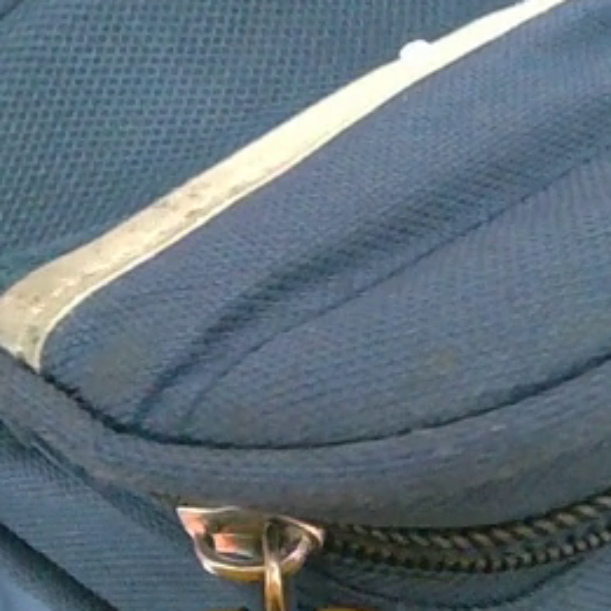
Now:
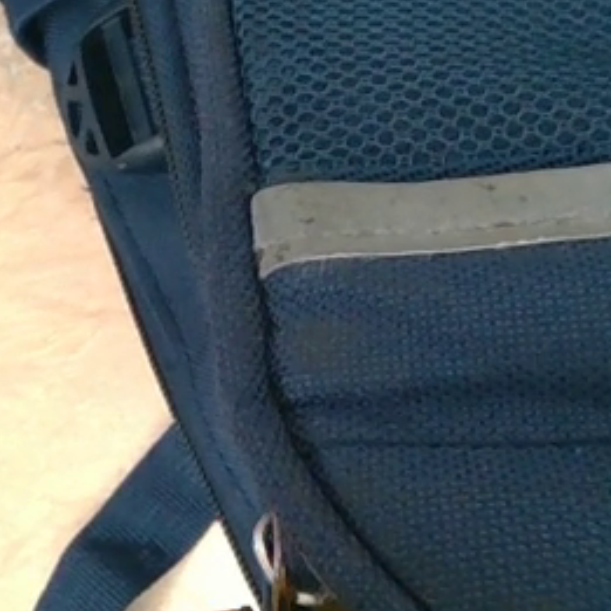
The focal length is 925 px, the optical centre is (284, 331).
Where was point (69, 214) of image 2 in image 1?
out of view
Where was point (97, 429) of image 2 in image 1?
out of view
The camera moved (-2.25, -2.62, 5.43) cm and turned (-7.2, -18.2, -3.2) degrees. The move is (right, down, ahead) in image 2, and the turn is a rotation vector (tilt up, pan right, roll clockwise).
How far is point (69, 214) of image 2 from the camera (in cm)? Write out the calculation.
Same point in image 1: out of view, so can't triangulate
Depth by eye ≈ 24.1 cm
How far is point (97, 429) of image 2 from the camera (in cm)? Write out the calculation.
Same point in image 1: out of view, so can't triangulate
Depth by eye ≈ 24.1 cm
